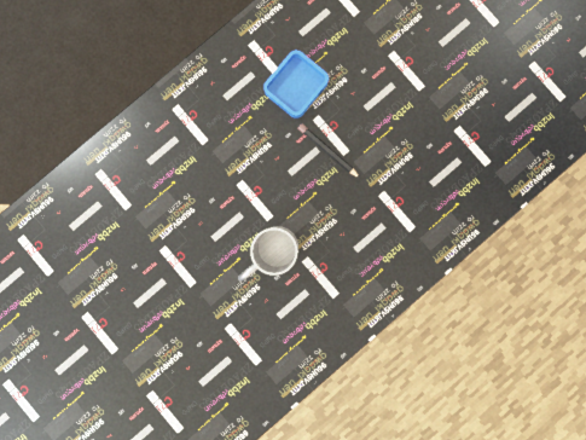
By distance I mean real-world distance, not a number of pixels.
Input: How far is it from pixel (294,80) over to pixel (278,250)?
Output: 26.7 centimetres
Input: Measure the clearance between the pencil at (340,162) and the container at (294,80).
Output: 1.2 centimetres
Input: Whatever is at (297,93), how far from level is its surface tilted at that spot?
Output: 0 degrees
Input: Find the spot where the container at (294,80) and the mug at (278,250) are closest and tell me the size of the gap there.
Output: 17.2 centimetres
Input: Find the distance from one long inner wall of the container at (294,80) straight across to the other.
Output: 6.3 centimetres
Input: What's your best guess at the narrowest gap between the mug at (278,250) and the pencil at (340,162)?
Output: 12.7 centimetres
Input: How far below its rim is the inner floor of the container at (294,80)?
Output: 2.1 centimetres
